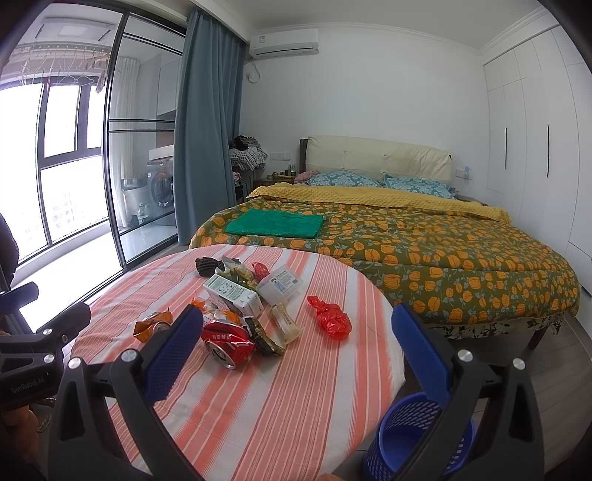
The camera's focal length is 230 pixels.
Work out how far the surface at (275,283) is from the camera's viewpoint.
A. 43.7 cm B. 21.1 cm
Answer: A
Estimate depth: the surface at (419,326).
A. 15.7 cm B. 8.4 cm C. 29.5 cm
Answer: B
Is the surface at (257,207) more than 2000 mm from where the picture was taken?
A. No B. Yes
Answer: A
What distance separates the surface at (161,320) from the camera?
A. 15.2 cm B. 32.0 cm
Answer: B
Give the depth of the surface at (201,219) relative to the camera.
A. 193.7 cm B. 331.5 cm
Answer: A
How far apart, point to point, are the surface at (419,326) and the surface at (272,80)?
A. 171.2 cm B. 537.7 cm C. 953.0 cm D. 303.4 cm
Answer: D
